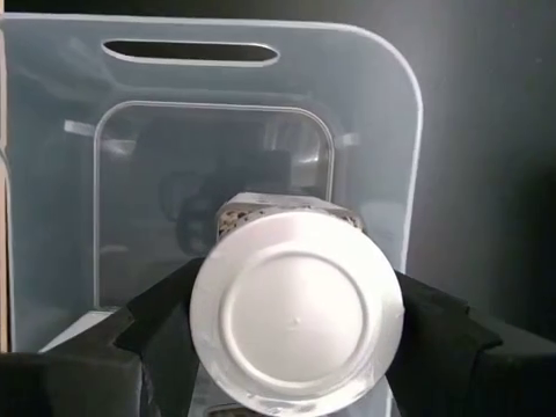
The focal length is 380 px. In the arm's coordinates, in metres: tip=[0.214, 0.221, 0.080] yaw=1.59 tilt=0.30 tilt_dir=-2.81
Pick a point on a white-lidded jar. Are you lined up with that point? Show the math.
White-lidded jar: at (298, 307)
Going straight down, the gripper lands at: (281, 275)
Offset right in the image ≈ 0.003 m
Offset up in the image ≈ -0.002 m
Image right, in the arm's axes = (cos(yaw), sin(yaw)) = (cos(1.59), sin(1.59)) = (-0.019, 1.000)
Image up, in the arm's axes = (-sin(yaw), cos(yaw)) = (-1.000, -0.019)
Move = offset right × image right + offset up × image up = 0.003 × (-0.019, 1.000) + (-0.002) × (-1.000, -0.019) = (0.002, 0.003) m
New position = tip + move = (0.214, 0.221) + (0.002, 0.003) = (0.216, 0.224) m
Distance to move = √(0.002² + 0.003²) = 0.004 m
Lined up (within 0.02 m)? 0.004 < 0.02, so yes
